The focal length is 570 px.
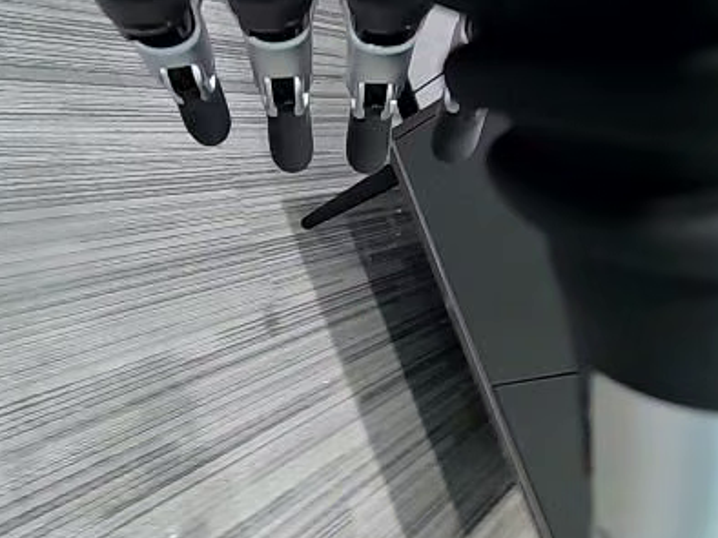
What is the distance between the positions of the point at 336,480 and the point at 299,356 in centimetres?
19.1

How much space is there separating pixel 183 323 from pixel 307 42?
2.159ft

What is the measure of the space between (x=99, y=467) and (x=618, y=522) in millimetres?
674

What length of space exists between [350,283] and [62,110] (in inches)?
20.52

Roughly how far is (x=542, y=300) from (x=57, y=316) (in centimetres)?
57.4

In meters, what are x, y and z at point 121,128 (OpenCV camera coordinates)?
(-0.323, -0.191, 0.755)

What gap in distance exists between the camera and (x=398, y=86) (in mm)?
155

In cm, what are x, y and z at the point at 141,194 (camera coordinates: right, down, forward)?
(-29.4, -10.1, 75.5)

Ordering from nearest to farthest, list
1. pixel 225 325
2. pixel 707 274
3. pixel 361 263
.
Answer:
pixel 707 274
pixel 225 325
pixel 361 263

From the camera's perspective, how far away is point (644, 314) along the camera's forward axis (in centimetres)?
5.7

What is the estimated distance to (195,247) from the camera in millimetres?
795

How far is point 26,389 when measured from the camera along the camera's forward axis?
0.601m

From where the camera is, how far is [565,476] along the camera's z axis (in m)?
0.744

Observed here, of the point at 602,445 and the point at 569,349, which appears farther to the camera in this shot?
the point at 569,349

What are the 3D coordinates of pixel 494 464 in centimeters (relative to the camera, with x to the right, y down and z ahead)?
(26.9, 38.7, 116.9)

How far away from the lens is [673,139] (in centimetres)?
4.9

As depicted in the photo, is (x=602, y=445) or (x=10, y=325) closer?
(x=602, y=445)

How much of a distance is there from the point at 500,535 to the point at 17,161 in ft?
3.383

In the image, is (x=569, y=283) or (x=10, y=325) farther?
(x=10, y=325)

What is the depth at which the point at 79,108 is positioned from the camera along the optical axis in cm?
72.0

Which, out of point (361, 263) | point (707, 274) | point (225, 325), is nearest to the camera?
point (707, 274)

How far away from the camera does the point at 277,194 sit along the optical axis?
0.932m

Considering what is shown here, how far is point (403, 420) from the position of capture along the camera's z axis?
3.317 ft
